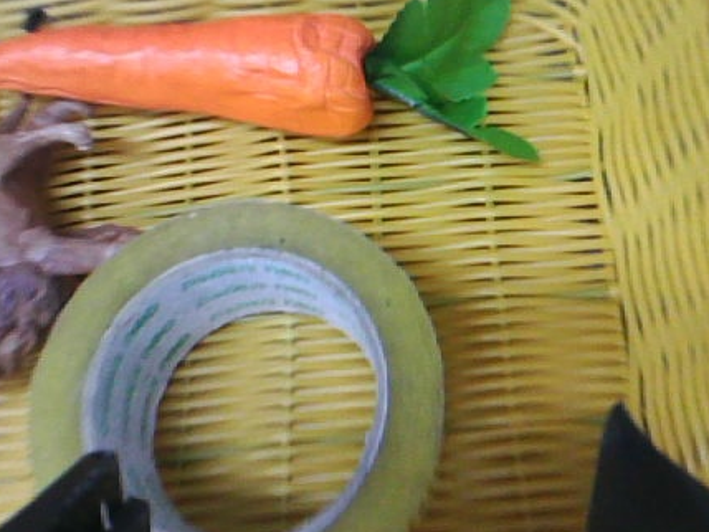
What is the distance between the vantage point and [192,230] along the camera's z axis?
237mm

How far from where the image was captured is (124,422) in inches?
9.27

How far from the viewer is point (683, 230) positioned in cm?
24.3

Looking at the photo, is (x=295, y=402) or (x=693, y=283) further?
(x=295, y=402)

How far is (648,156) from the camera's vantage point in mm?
261

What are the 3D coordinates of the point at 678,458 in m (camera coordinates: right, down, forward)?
(0.094, 0.056, 0.237)

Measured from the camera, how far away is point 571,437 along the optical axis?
0.829 feet

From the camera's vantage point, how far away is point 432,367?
0.215m

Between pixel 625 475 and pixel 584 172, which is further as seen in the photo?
pixel 584 172

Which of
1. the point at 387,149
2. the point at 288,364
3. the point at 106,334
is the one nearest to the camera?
the point at 106,334

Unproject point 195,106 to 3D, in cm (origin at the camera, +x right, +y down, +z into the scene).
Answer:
(-5.4, -5.4, 27.6)

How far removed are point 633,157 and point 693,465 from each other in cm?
9.8

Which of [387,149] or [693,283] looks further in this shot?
[387,149]

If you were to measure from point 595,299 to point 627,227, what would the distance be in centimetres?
2.6

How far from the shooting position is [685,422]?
0.237 metres

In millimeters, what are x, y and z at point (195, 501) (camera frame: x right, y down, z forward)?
(-50, 73, 253)

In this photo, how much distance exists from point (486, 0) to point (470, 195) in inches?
2.75

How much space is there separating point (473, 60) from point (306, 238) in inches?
3.99

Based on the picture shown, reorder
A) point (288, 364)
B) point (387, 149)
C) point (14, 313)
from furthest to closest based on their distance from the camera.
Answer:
point (387, 149), point (288, 364), point (14, 313)

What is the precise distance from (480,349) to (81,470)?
0.178m

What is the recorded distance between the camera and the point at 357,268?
0.752 feet

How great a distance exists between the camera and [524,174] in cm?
28.6

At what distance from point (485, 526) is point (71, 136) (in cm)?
18.0
